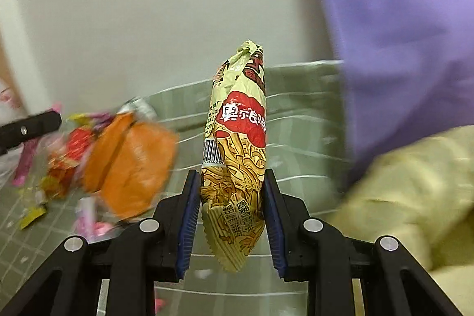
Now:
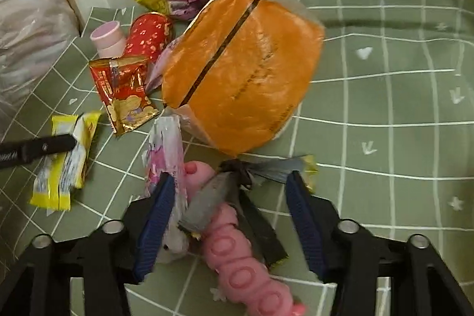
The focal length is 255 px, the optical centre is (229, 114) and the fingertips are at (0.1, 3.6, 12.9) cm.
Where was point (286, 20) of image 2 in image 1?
[150, 135]
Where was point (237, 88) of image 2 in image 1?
[124, 179]
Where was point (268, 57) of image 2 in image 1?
[141, 158]
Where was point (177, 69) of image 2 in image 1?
[91, 169]
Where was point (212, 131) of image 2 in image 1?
[114, 205]
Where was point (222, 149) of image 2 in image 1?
[120, 215]
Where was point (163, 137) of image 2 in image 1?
[85, 210]
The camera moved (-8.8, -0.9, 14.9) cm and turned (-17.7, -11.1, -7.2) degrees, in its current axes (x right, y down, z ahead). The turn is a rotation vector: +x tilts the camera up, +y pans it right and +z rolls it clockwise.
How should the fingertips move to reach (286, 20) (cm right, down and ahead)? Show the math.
Match in image 1: (150, 135)
Lens distortion: too large to triangulate
Depth: about 20.3 cm
Right of the camera: about 4.9 cm
Down from the camera: about -8.0 cm
From the fingertips = (right, down, depth) - fingertips = (4.9, -8.0, 20.3) - (0.1, 3.6, 12.9) = (4.8, -11.6, 7.4) cm
Would closing now pinch that exact spot? no
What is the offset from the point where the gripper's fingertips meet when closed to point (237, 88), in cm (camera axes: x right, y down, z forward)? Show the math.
Match in image 1: (124, 179)
Lens distortion: too large to triangulate
Depth: about 20.6 cm
Right of the camera = (x - centre x) * depth / focal length = (237 - 229) * 20.6 / 255 = 0.6 cm
Down from the camera = (y - centre y) * depth / focal length = (88 - 114) * 20.6 / 255 = -2.1 cm
From the fingertips = (right, down, depth) - fingertips = (0.6, -2.1, 20.6) - (0.1, 3.6, 12.9) = (0.5, -5.7, 7.7) cm
Would closing now pinch that exact spot? no
